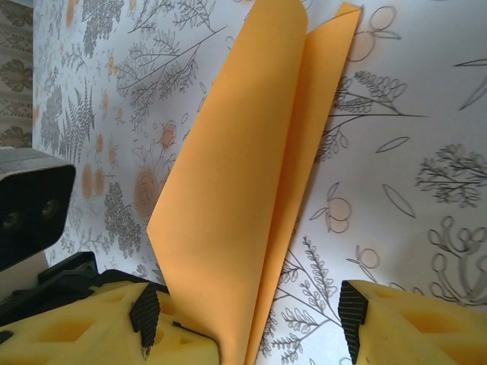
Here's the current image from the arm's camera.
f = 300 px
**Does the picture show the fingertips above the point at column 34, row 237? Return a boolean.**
False

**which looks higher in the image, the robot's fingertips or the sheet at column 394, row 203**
The sheet at column 394, row 203

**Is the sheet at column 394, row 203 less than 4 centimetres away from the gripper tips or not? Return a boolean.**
False

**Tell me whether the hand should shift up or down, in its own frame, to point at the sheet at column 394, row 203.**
Up

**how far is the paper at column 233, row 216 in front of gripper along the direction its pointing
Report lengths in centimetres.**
3.1 centimetres

